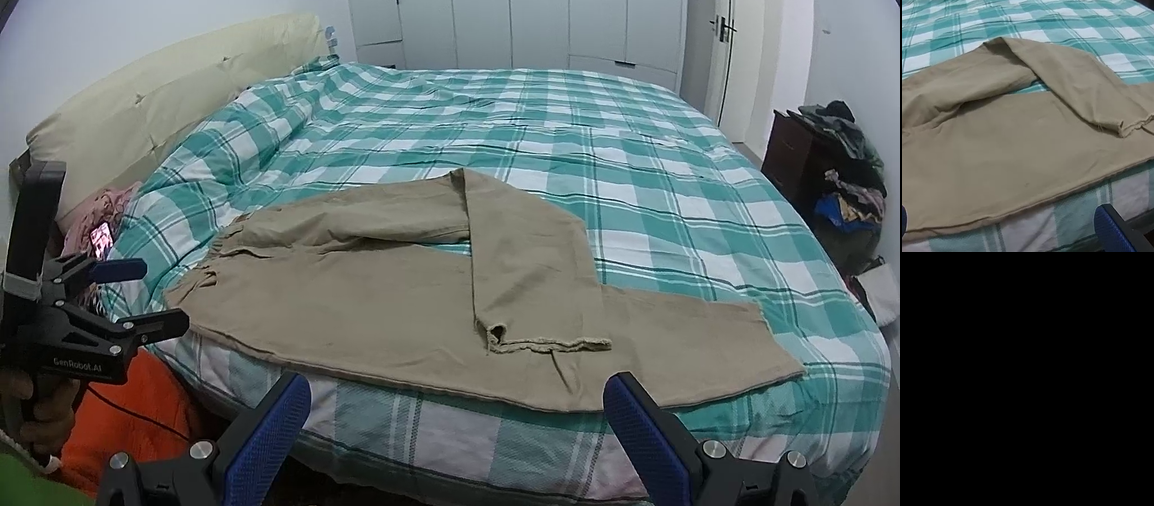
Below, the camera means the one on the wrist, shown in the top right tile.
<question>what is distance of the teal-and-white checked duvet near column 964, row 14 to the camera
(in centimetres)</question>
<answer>About 77.6 cm</answer>
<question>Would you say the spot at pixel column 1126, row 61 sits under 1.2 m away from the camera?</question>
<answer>Yep</answer>
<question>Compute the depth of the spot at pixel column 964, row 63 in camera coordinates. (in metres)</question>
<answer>About 0.545 m</answer>
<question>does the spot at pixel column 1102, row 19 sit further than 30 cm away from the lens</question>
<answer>Yep</answer>
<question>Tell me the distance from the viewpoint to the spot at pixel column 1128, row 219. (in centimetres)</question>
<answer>About 31.9 cm</answer>
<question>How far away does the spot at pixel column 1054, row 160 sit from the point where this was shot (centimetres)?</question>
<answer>About 33.0 cm</answer>
